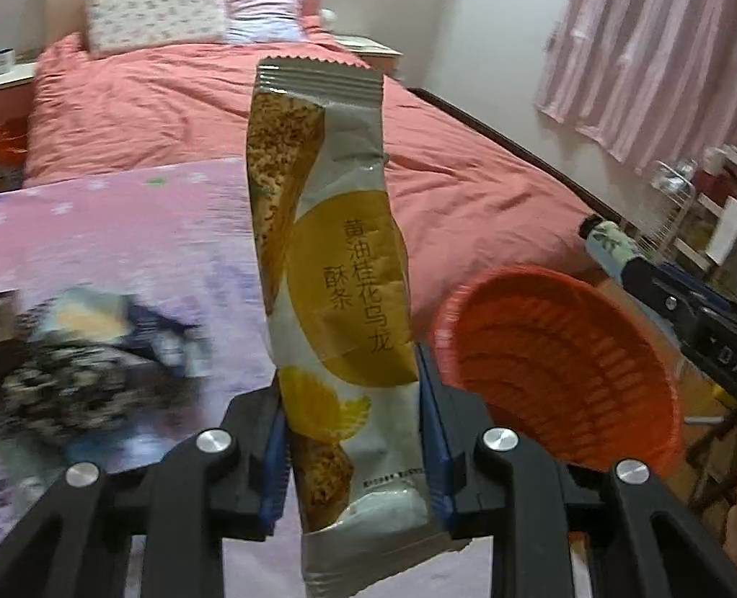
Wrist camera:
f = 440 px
### Give me the depth of the point at (135, 252).
35.0 centimetres

### Work out how far the point at (440, 41) is from the camera's viewpoint.
274.4 centimetres

### Taking depth into account, what's the distance between the point at (440, 41) and the point at (135, 252)?
307.4 centimetres

